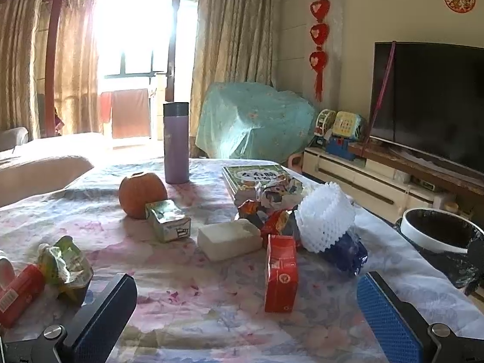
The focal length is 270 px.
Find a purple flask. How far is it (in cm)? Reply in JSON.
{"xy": [176, 142], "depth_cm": 63.9}
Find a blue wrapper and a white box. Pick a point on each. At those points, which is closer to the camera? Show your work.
Blue wrapper: pixel (348, 255), depth ≈ 33.1 cm
White box: pixel (229, 239), depth ≈ 37.6 cm
Depths: 33.1 < 37.6
Closer: blue wrapper
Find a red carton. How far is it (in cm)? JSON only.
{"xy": [281, 278], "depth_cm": 27.2}
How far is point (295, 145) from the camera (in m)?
2.138
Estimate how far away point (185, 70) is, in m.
2.508
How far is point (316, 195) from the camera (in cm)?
34.5
